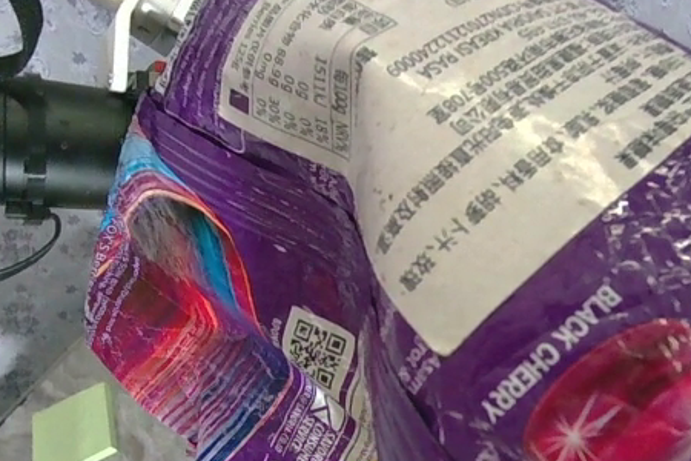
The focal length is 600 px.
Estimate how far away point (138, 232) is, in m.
0.11
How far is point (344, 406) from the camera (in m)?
0.09
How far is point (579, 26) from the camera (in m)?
0.07
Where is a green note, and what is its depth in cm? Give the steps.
Location: (74, 434)
Endpoints: (30, 452), (113, 416)
Apparent size = √((113 - 30)² + (452 - 416)²) = 90 px
Real size ≈ 8.6 cm
Distance = focal length · real size / apparent size = 600 · 8.6 / 90 = 57.3 cm
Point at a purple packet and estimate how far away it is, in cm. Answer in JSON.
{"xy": [530, 232], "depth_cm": 5.5}
